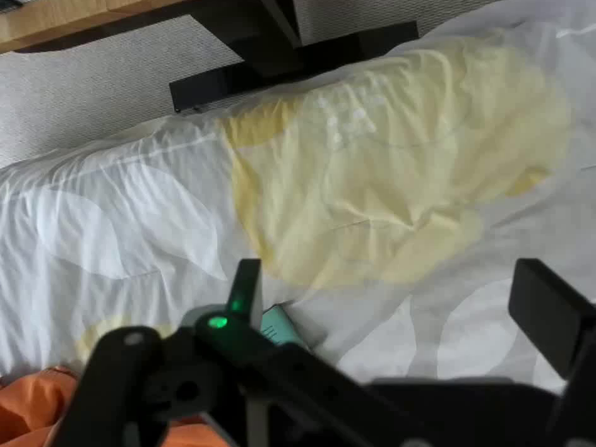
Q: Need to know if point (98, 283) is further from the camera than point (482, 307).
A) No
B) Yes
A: B)
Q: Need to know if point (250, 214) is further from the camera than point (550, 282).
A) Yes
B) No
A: A)
